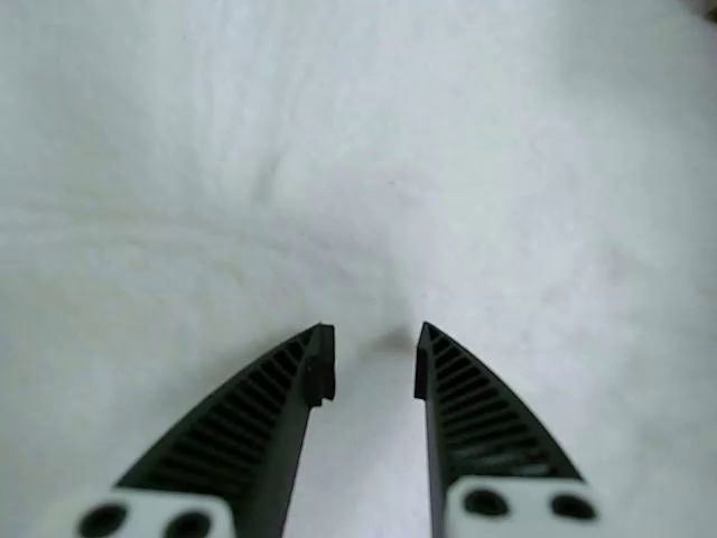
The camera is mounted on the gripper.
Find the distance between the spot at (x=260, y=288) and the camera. 13.3 centimetres
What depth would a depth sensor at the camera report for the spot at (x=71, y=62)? 13.2 centimetres
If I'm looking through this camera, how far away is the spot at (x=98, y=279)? 13.5 centimetres
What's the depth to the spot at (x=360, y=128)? 13.1 centimetres
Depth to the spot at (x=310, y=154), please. 13.1 centimetres
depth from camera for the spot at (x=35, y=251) 13.5 centimetres
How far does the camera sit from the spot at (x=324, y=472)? 13.5 centimetres
